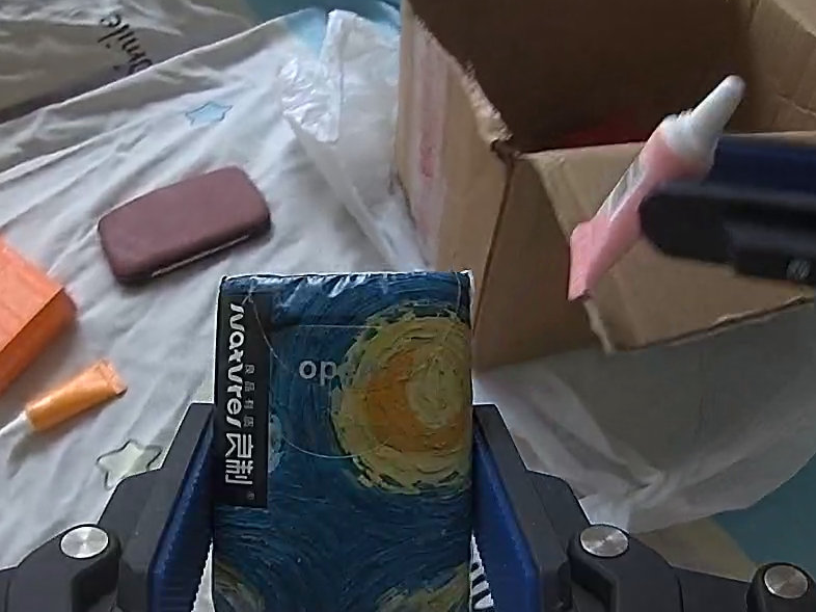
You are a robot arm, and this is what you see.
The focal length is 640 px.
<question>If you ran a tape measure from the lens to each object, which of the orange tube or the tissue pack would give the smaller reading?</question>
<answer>the tissue pack</answer>
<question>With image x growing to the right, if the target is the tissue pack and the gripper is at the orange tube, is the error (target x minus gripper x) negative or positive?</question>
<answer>positive</answer>
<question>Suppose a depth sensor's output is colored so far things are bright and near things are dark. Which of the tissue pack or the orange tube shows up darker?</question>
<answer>the tissue pack</answer>
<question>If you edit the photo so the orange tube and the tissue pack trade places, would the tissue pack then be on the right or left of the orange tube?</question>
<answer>left</answer>
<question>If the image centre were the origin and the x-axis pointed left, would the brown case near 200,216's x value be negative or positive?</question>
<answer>positive</answer>
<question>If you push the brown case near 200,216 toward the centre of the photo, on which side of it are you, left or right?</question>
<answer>left</answer>
